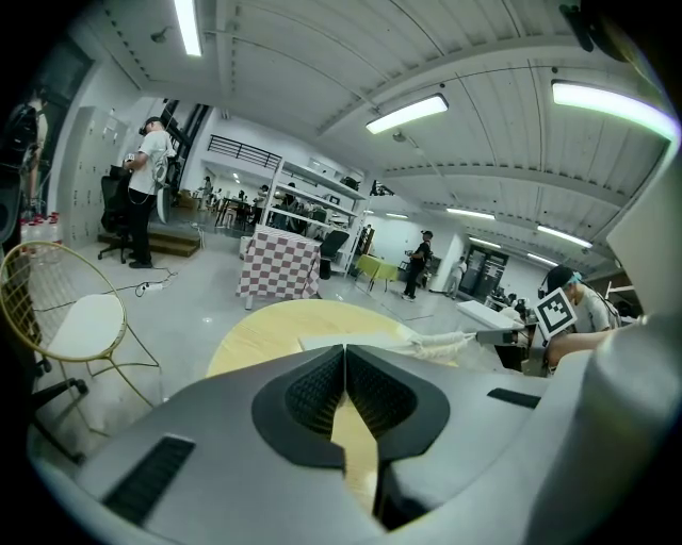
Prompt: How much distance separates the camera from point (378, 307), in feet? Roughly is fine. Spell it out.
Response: Nine feet

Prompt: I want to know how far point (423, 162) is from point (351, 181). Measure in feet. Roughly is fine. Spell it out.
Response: Five feet

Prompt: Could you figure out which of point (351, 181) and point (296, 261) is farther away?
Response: Point (351, 181)

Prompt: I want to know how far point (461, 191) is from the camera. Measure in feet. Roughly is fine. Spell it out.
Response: Ten feet

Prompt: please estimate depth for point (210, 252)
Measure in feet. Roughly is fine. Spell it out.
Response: Eight feet

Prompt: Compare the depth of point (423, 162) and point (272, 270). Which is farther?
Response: Point (423, 162)

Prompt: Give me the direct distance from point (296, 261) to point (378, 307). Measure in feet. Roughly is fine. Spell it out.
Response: Six feet

